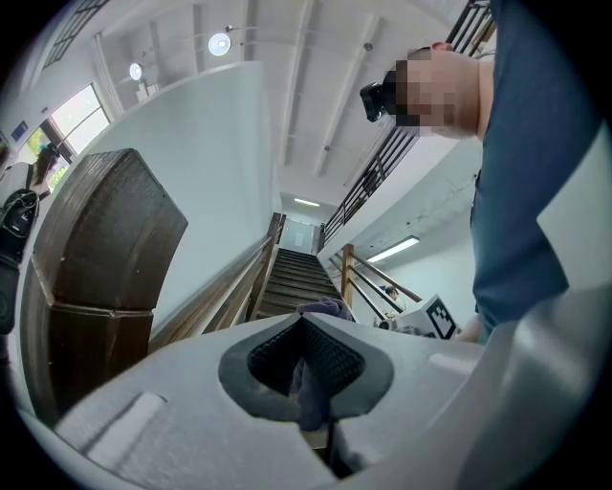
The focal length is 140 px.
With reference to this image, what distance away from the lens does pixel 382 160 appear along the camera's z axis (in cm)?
207.0

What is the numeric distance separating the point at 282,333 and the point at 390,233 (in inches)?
113.11

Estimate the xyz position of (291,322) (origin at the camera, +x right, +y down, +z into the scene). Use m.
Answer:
(-0.010, 0.055, 0.092)

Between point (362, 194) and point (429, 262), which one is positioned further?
point (362, 194)

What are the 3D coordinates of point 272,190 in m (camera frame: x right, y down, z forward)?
(-0.445, -0.683, 1.780)

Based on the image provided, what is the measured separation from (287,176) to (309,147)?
1504 millimetres

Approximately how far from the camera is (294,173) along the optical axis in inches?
218.61

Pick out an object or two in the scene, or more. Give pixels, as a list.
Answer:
- handrail (250, 274)
- cloth (325, 310)

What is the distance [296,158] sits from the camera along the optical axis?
4.912 meters

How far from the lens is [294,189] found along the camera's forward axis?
5465 millimetres

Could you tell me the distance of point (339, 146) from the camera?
4.223 meters

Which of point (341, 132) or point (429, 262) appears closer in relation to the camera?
point (429, 262)

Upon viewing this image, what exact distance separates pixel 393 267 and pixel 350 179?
3.759 m

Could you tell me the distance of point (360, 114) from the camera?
316.3 centimetres

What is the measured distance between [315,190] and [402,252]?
3.956 metres

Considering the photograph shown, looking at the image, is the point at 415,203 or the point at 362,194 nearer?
the point at 415,203

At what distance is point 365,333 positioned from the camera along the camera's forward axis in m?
0.069

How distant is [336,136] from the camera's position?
154.67 inches
